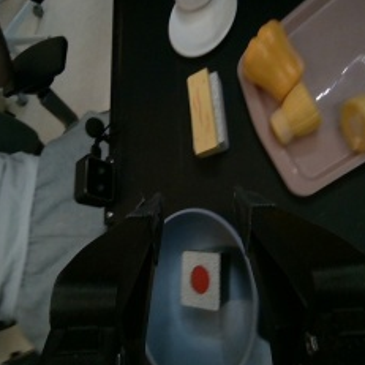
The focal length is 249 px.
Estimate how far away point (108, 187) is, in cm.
35.3
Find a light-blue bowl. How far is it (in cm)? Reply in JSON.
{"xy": [168, 311], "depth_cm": 27.5}
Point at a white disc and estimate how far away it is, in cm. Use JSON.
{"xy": [199, 18], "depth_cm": 35.3}
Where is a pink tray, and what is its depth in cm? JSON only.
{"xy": [351, 91], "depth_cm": 25.1}
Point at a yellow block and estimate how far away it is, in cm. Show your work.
Position in the image: (204, 113)
Edge pixels: (189, 114), (222, 110)
Span in the image = √((222 − 189)² + (114 − 110)²) = 33 px
True span ≈ 3.9 cm
Distance from the camera = focal length × true span ÷ span in the image = 249 × 3.9 ÷ 33 = 29.4 cm
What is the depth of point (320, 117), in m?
0.234
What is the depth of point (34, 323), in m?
0.540
